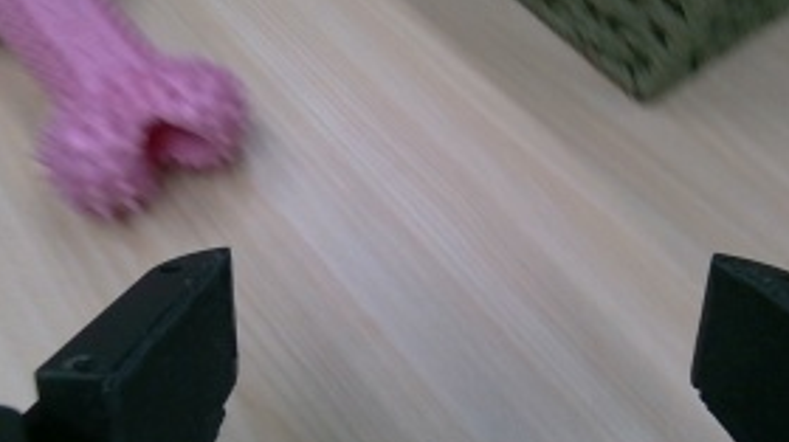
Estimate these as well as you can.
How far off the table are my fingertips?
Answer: I'd estimate 65 millimetres.
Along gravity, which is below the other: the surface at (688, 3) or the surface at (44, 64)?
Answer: The surface at (44, 64) is lower.
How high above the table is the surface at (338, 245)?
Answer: Its height is 0 millimetres.
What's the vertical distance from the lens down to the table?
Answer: The camera is at 163 millimetres.
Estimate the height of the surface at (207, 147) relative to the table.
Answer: It's 16 millimetres up.
